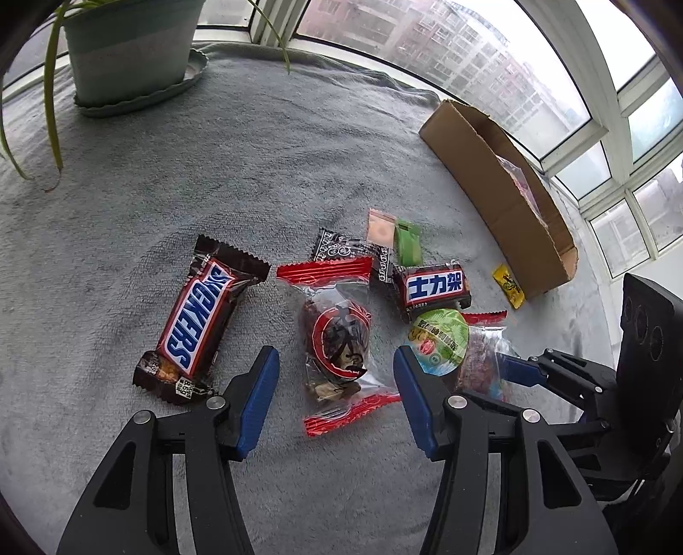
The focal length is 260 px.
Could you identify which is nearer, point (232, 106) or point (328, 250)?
point (328, 250)

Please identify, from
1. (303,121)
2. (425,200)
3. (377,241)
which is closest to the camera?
(377,241)

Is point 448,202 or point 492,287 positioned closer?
point 492,287

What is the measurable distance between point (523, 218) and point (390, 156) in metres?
0.15

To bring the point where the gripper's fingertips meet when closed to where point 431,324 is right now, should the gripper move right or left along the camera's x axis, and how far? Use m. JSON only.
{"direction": "right", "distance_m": 0.060}

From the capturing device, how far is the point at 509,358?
0.500 ft

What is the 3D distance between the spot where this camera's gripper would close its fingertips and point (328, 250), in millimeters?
64

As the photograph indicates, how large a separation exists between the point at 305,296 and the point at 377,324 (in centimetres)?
5.8

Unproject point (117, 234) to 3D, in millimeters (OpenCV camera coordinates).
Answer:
(-127, -29, 111)

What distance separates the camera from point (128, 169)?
0.410 ft

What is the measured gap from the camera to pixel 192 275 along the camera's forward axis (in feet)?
0.37

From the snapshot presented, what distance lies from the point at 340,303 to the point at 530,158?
0.84m

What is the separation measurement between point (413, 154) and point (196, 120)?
220mm

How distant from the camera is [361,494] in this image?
112 mm

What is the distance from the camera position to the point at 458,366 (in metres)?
0.14

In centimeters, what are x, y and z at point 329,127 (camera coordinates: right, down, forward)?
(-0.6, -14.5, 21.3)

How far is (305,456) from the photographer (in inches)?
4.41

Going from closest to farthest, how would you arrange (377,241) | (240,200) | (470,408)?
(470,408) < (240,200) < (377,241)

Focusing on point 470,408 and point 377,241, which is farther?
point 377,241

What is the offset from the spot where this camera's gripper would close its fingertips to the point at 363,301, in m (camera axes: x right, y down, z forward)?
(0.014, -0.026, 0.004)

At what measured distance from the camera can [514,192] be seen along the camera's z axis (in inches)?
8.51

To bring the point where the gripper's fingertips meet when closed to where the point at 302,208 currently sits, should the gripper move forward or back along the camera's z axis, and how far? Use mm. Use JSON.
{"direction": "forward", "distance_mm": 35}

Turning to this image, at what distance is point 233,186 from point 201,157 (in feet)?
0.12

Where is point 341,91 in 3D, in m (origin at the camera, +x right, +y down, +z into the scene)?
(0.007, -0.238, 0.261)

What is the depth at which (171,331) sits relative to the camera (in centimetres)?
9.6

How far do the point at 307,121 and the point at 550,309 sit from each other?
38.3 cm

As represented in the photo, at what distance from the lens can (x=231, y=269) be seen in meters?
0.12
